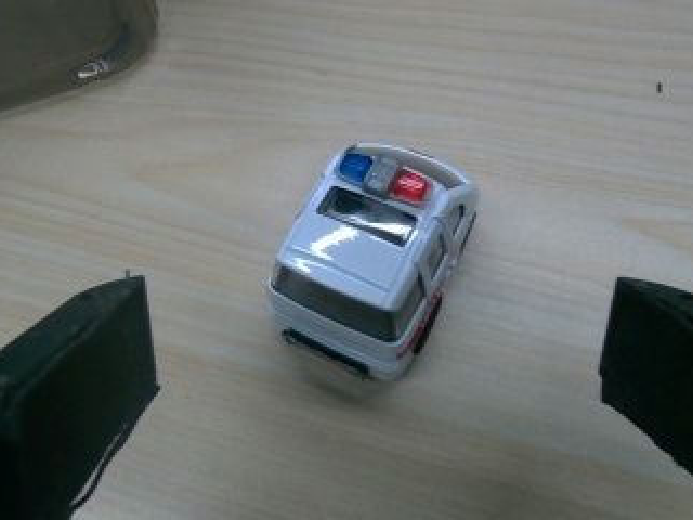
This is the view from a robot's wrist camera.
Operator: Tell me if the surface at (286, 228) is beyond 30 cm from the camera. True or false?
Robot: False.
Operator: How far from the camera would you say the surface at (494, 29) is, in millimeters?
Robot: 179 mm.
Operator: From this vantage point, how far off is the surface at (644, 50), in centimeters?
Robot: 16.9 cm.
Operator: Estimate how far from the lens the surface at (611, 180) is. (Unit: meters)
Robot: 0.147 m.
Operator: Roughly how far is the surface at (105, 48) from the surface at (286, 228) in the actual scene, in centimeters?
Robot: 11.2 cm.
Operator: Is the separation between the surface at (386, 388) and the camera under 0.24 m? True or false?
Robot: True.
